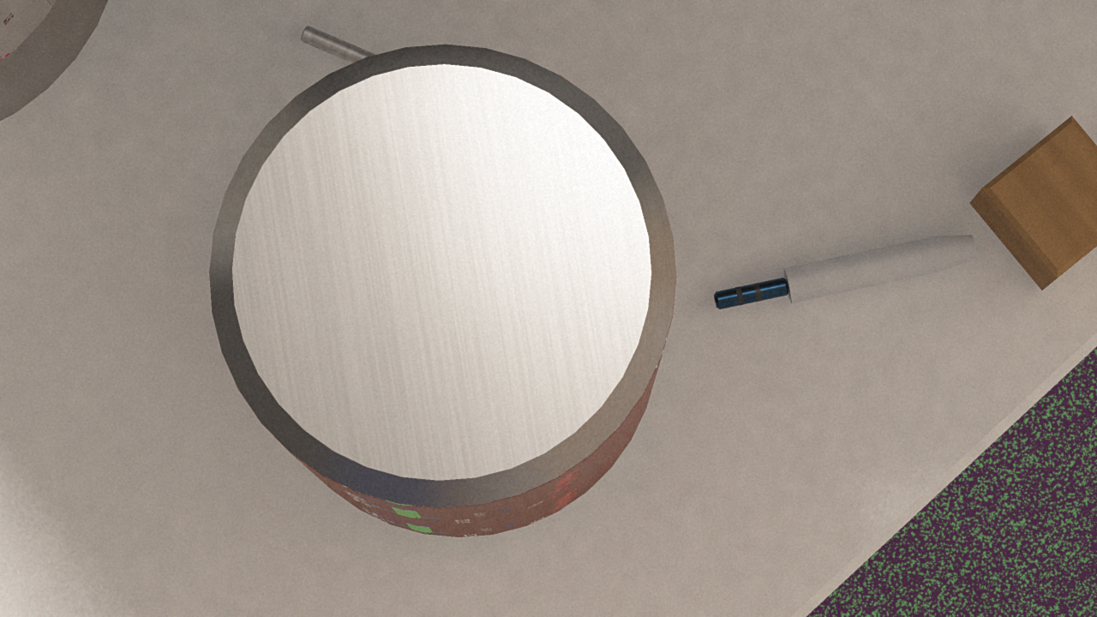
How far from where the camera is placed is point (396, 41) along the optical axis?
2.154 ft

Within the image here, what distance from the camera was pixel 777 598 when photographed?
0.65 meters

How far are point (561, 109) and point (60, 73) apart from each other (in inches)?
5.79

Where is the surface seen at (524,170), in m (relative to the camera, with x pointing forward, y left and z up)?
(0.542, 0.004, 0.022)

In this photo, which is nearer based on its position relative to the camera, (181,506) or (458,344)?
(458,344)

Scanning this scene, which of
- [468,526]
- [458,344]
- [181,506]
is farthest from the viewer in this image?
[181,506]

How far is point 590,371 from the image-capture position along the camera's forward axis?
53.9cm

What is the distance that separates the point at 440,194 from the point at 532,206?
1.5cm

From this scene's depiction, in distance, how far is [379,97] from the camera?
0.54m

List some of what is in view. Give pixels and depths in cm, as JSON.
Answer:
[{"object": "can", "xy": [446, 287], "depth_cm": 54.0}]

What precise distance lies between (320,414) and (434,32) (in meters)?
0.14

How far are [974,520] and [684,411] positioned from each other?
882mm

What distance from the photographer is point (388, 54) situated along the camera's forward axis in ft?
1.80

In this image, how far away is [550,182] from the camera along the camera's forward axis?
542 millimetres

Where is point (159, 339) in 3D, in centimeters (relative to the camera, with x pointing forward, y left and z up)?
(65.0, 7.4, -0.6)

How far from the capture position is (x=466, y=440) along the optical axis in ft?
1.76

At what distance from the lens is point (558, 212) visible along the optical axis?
54.2cm

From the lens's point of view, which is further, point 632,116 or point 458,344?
point 632,116
